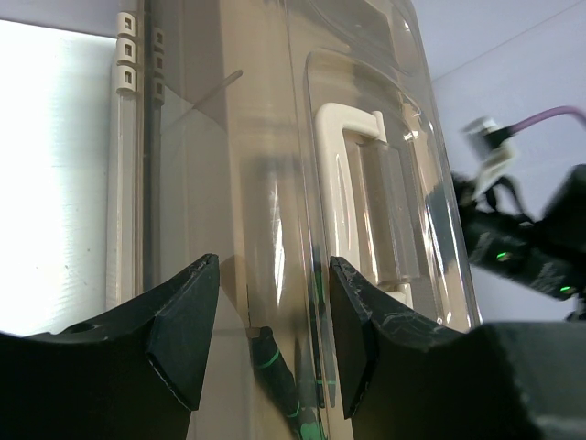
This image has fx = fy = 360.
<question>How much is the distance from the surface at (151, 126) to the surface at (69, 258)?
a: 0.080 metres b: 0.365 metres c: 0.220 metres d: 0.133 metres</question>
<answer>d</answer>
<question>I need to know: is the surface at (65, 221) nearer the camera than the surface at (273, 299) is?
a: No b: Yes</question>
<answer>a</answer>
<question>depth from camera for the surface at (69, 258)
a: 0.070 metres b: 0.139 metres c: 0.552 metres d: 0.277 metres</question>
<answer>d</answer>
